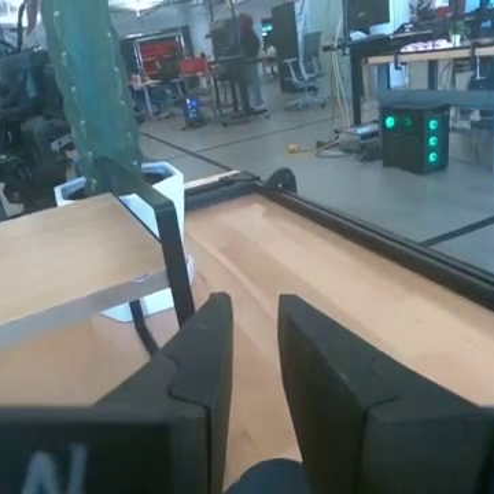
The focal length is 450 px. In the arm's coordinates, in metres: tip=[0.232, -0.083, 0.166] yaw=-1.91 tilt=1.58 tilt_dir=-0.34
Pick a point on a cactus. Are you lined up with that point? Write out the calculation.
Cactus: at (91, 76)
Where the gripper would land if lowered vertically: below the picture
Error right in the picture ≈ -0.122 m
Error up in the picture ≈ 0.364 m
Picture right, in the arm's axes = (cos(yaw), sin(yaw)) = (cos(-1.91), sin(-1.91)) = (-0.333, -0.943)
Picture up, in the arm's axes = (-sin(yaw), cos(yaw)) = (0.943, -0.333)
Move = error right · picture right + error up · picture up = -0.122 · (-0.333, -0.943) + 0.364 · (0.943, -0.333) = (0.384, -0.006) m
Target = tip + move = (0.232, -0.083) + (0.384, -0.006) = (0.616, -0.089) m
Distance to move = √(0.384² + (-0.006)²) = 0.384 m
Lined up (within 0.02 m)? 0.384 ≥ 0.02, so no
